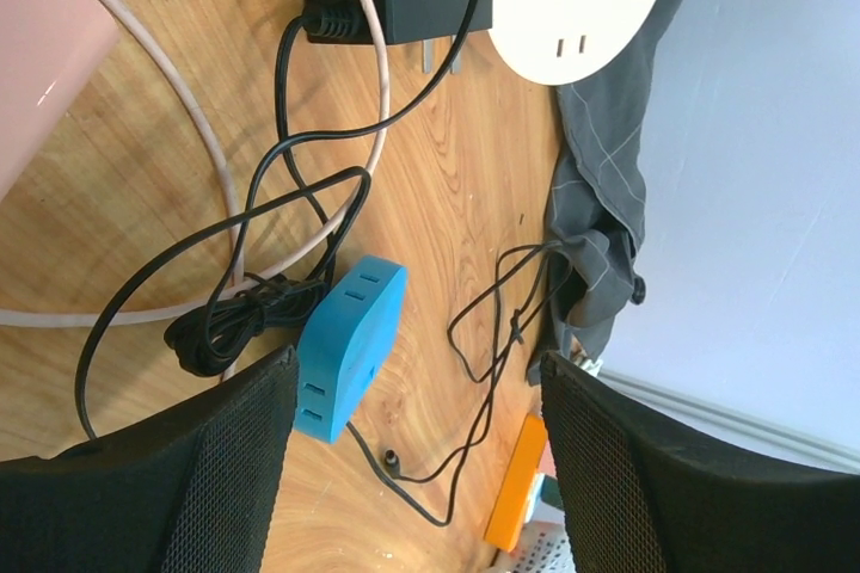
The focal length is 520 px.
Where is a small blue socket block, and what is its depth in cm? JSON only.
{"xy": [349, 334], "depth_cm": 16.5}
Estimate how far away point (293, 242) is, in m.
0.180
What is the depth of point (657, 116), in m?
0.563
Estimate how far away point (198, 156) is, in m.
0.138
